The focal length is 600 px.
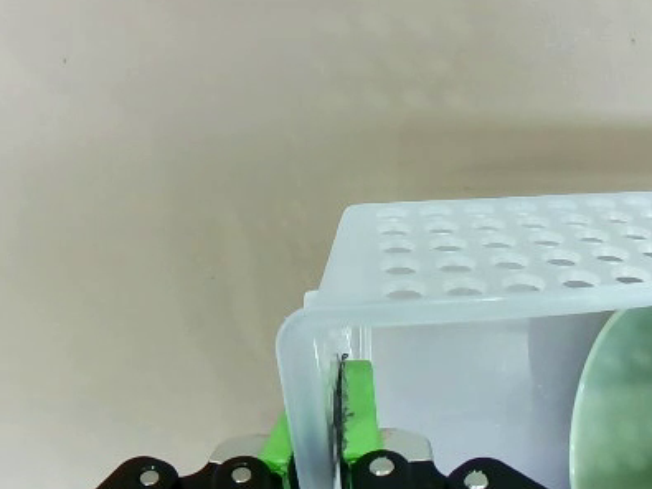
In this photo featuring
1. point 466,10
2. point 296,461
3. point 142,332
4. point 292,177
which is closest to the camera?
point 296,461

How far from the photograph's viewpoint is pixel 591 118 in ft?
0.549

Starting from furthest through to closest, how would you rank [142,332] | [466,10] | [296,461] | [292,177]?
[142,332] → [292,177] → [466,10] → [296,461]

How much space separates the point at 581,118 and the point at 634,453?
0.394 feet

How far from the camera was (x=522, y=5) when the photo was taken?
0.515 ft

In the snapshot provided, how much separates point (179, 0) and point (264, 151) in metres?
0.054

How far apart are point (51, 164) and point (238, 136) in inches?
2.80

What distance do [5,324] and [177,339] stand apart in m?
0.084

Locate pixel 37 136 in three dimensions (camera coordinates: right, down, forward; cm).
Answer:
(-10.2, -3.8, 19.2)

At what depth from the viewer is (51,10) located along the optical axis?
0.566 feet

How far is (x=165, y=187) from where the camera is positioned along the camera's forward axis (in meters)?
0.194

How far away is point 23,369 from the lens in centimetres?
24.3

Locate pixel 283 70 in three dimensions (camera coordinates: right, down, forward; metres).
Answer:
(-0.013, -0.052, 0.174)

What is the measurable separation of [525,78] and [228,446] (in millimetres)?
129

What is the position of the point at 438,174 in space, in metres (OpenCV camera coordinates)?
(0.035, -0.021, 0.181)

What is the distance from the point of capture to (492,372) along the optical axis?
7.92 inches

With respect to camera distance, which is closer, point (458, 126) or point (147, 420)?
point (458, 126)

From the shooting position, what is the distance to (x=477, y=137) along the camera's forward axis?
17.4 centimetres

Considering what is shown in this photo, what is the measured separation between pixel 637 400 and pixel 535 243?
0.109 meters

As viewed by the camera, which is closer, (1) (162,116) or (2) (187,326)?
(1) (162,116)

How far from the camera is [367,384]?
0.129 metres

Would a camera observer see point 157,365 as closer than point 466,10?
No

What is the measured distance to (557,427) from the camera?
0.208 metres
